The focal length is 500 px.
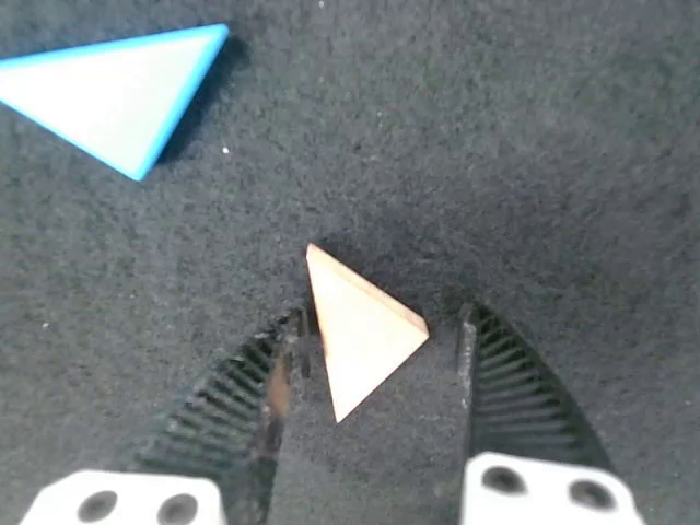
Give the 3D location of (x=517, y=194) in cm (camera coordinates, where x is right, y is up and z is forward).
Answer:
(3.9, 1.4, 11.1)

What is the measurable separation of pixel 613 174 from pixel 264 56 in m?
0.079

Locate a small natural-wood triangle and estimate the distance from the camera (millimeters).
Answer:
[358,329], 121 millimeters

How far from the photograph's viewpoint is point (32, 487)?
0.150 metres

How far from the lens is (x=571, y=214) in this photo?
114mm

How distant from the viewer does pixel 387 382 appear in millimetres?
134

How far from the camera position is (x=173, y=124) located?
9.8 centimetres

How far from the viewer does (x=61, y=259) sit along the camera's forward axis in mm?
118

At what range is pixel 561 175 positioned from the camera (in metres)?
0.110

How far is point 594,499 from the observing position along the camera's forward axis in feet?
0.236

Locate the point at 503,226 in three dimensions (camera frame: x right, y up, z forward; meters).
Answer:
(0.037, 0.007, 0.115)

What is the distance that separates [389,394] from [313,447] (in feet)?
0.095

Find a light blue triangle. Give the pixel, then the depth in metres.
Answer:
(114, 95), 0.094 metres

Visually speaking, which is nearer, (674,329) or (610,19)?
(610,19)

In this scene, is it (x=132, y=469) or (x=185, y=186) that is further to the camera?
(x=185, y=186)

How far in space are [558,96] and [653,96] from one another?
2.0 centimetres

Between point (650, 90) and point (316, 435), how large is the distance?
0.388 ft

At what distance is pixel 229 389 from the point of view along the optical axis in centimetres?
9.7
